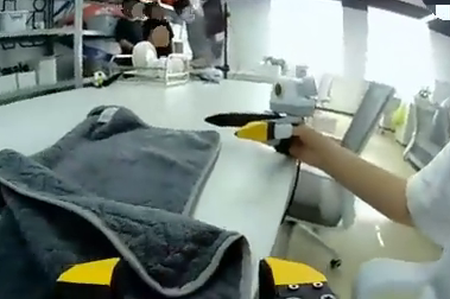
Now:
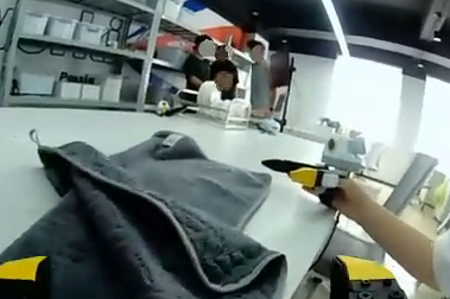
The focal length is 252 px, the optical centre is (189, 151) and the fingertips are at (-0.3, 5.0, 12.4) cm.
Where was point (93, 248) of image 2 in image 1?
[36, 276]
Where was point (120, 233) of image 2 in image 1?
[52, 257]
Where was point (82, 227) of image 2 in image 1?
[21, 251]
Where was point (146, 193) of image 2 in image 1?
[71, 203]
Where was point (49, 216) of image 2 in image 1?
out of view
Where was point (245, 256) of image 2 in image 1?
[199, 245]
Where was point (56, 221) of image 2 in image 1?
out of view
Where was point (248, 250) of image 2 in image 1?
[201, 239]
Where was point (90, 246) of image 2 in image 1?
[33, 273]
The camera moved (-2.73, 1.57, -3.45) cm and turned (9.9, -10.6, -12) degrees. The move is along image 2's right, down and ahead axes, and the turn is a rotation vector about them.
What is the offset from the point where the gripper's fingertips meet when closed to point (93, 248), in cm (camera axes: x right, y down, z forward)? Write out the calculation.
In image 1: (36, 276)
Lens distortion: too large to triangulate
Depth ~ 18.0 cm
Right of the camera ~ -7.7 cm
Down from the camera ~ 7.7 cm
From the fingertips = (right, down, depth) - fingertips = (-7.7, 7.7, 18.0) - (-0.3, 5.0, 12.4) = (-7.4, 2.7, 5.6) cm
Would the fingertips close on that exact spot? no
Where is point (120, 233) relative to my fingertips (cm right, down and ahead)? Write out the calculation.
In image 1: (52, 257)
Lens distortion: too large to triangulate
Depth ~ 17.7 cm
Right of the camera ~ -5.2 cm
Down from the camera ~ 6.1 cm
From the fingertips = (right, down, depth) - fingertips = (-5.2, 6.1, 17.7) - (-0.3, 5.0, 12.4) = (-4.9, 1.1, 5.3) cm
Would the fingertips close on that exact spot? no
